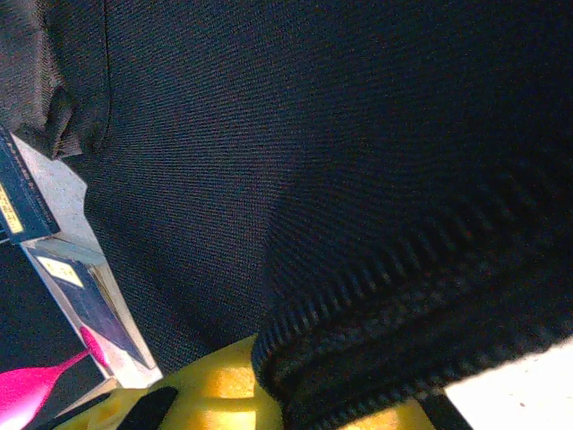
<question>Depth-wise, the point at (81, 164) or the point at (203, 253): which comes first?</question>
<answer>the point at (203, 253)</answer>
<question>Of the point at (48, 400) and the point at (89, 231), which has the smaller depth?</question>
<answer>the point at (89, 231)</answer>
<question>What is the depth value of the point at (45, 273)?</question>
<answer>about 0.576 m</answer>
<question>Guess how far the point at (145, 281) is from the lens.</question>
<answer>about 0.152 m</answer>
<question>How far away does the point at (188, 305) sit from the point where this was shot?</question>
<answer>about 0.140 m</answer>
<question>Can you measure the point at (48, 400) to the point at (145, 281)?</question>
<answer>about 0.531 m</answer>
<question>Taking depth into account, what's the distance between the point at (89, 231) and the point at (203, 253)?</question>
<answer>about 0.251 m</answer>
